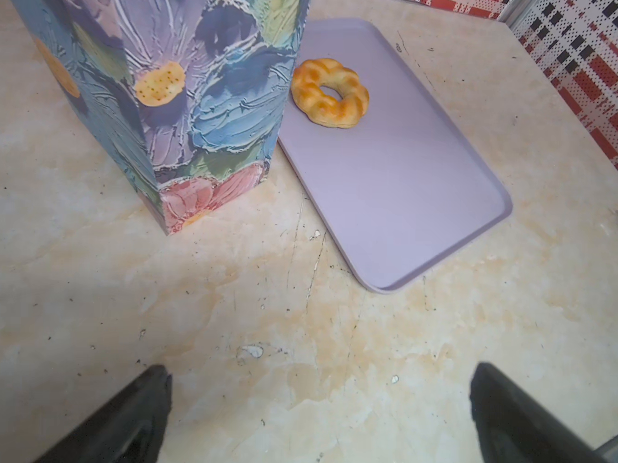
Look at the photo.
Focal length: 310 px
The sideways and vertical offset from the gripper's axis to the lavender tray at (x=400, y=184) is 10.3 centimeters to the right and 5.9 centimeters down.
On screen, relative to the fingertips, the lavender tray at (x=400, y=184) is higher.
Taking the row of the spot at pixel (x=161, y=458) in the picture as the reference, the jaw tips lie above it.
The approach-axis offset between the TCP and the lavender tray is 28.8 centimeters.
